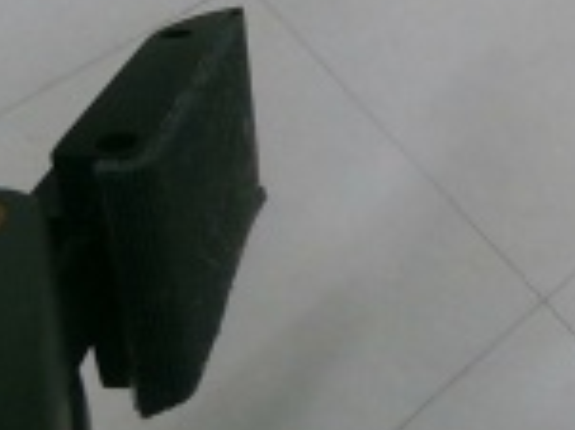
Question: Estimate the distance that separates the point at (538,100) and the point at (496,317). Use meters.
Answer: Just about 0.048 m.

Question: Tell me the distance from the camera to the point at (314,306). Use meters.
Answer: 0.150 m.

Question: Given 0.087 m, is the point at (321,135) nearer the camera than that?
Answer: No

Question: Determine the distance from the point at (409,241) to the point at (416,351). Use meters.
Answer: Close to 0.021 m.

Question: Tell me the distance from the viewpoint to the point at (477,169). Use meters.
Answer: 0.160 m or so.

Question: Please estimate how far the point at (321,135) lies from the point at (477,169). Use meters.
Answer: Best guess: 0.032 m.

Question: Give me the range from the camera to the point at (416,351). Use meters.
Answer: That's 0.146 m.

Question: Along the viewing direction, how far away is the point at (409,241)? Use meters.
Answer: It's about 0.154 m away.

